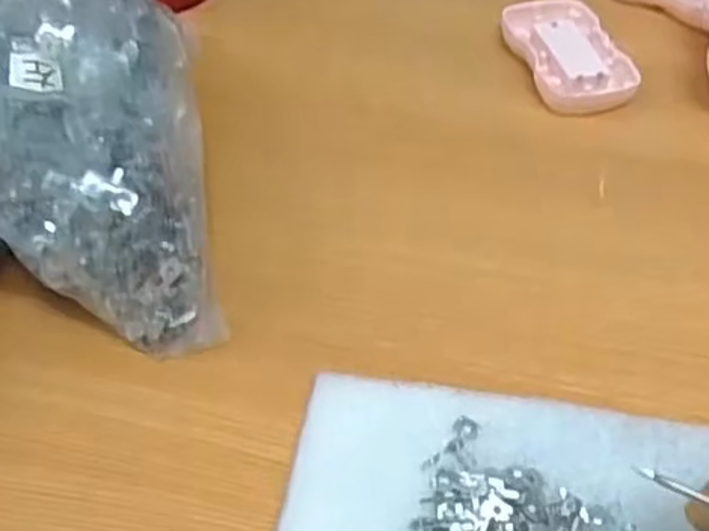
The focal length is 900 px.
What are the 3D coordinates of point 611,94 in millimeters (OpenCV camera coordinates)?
(143, -95, 502)

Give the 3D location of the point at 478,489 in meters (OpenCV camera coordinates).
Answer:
(0.046, 0.082, 0.327)

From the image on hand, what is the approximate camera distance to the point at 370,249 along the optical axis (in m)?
0.421

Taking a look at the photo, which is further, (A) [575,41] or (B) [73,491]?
(A) [575,41]

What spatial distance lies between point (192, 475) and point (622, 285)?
8.30 inches

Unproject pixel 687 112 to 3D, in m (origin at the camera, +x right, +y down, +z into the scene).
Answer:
(0.185, -0.085, 0.503)

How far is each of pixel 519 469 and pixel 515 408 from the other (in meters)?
0.030

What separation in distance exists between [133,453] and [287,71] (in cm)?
25.3

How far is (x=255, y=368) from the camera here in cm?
36.9

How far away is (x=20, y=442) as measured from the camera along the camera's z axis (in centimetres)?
34.6

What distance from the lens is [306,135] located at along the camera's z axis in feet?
1.565

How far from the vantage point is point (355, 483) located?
326 mm

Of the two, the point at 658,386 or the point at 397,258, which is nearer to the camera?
the point at 658,386

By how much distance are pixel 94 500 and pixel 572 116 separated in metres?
0.319

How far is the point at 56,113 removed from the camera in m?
0.389

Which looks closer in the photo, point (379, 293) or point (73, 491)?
point (73, 491)

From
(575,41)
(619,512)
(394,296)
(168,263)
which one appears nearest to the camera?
(619,512)

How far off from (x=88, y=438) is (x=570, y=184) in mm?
264

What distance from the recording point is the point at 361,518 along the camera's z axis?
31.8cm

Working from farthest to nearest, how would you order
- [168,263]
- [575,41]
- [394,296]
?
[575,41], [394,296], [168,263]

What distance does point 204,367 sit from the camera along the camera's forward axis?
0.370 m

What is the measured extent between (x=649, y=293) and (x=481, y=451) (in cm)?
12.5

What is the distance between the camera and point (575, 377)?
1.238 feet
